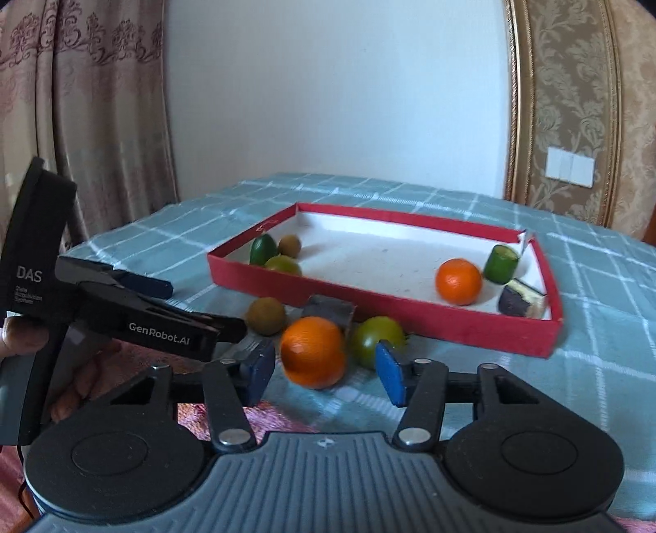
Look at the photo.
What's the as-the-crow-flies distance from the curtain near 82,123 to the red box near 369,301?
(A) 1080 millimetres (B) 4581 millimetres (C) 2224 millimetres (D) 9437 millimetres
A
Hey, which is nearer the camera, the curtain near 82,123 or the red box near 369,301?
(A) the curtain (B) the red box
B
Which is closer to the camera if you compare the surface at 586,259 and the surface at 306,29?
(A) the surface at 586,259 (B) the surface at 306,29
A
